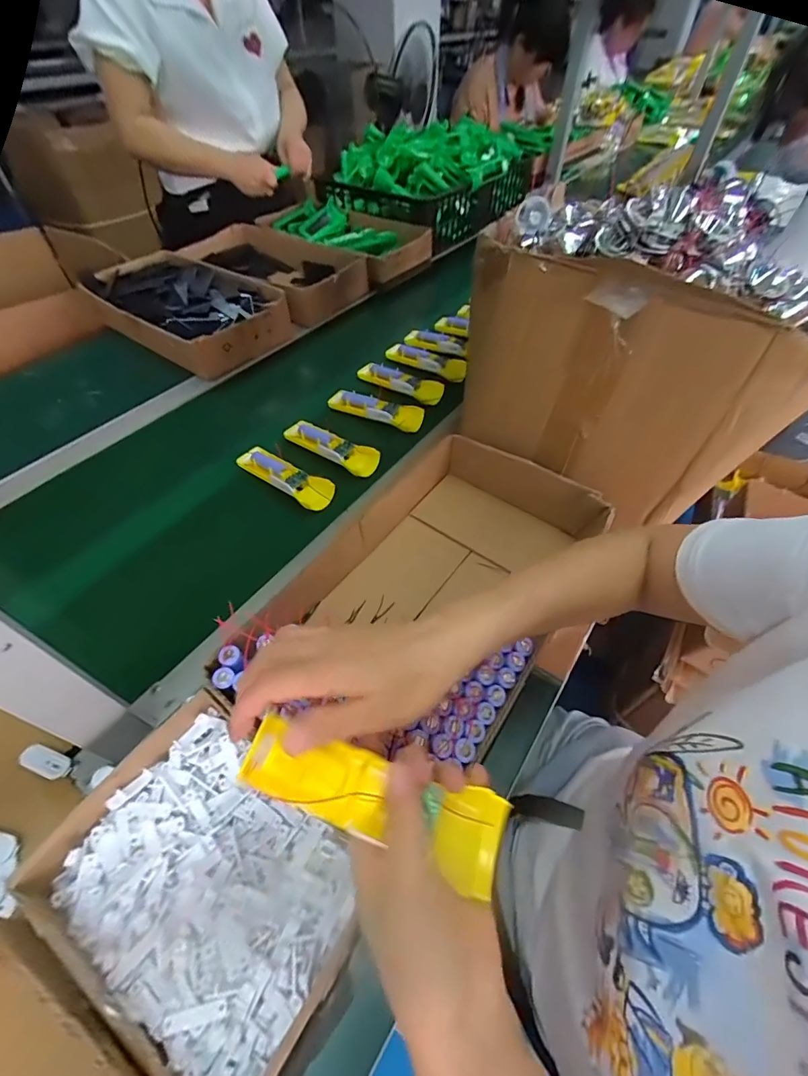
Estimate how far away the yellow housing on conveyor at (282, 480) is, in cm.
64.1
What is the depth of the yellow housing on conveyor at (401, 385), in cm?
78.7
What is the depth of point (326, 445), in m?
0.674
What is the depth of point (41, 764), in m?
0.407
